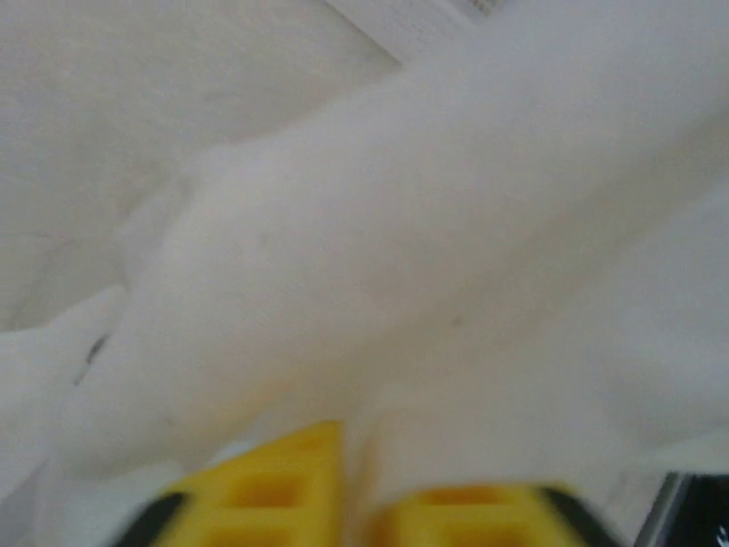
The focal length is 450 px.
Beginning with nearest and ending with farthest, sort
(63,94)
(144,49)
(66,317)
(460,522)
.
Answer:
(460,522)
(66,317)
(63,94)
(144,49)

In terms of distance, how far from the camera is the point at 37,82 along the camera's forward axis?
0.348 metres

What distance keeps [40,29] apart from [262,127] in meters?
0.196

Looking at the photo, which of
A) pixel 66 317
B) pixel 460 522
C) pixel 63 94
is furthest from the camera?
pixel 63 94

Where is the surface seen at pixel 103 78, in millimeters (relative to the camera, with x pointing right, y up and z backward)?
(-214, 165, -371)

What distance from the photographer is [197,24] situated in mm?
438

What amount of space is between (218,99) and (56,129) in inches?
5.18

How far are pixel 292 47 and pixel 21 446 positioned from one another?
42.1 cm

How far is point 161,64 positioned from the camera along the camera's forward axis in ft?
1.309

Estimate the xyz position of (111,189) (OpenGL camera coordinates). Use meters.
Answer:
(-0.184, 0.063, -0.330)

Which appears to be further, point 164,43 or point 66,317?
point 164,43

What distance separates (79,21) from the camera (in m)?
0.389

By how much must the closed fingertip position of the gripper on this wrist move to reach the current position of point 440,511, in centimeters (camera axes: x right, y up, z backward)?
(1.0, 0.3, 3.3)

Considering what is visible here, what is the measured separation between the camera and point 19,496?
23.1cm

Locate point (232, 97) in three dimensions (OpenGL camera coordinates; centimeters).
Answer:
(-11.6, 16.4, -41.2)

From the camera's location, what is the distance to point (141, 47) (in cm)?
40.0

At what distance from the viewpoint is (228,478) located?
6.8 cm

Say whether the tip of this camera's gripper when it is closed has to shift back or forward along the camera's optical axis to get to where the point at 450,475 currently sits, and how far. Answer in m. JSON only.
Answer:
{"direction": "back", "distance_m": 0.022}

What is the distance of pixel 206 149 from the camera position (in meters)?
0.375

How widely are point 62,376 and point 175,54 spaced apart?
0.304m

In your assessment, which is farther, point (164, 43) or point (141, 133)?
point (164, 43)

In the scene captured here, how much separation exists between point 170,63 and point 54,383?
0.295 m

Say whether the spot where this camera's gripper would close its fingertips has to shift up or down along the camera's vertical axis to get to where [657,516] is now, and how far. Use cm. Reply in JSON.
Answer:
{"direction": "down", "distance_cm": 16.4}

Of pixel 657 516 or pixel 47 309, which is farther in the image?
pixel 657 516

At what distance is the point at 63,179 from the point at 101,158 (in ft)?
0.104

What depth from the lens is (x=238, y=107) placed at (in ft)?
1.339

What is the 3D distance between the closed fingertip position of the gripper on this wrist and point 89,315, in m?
0.257
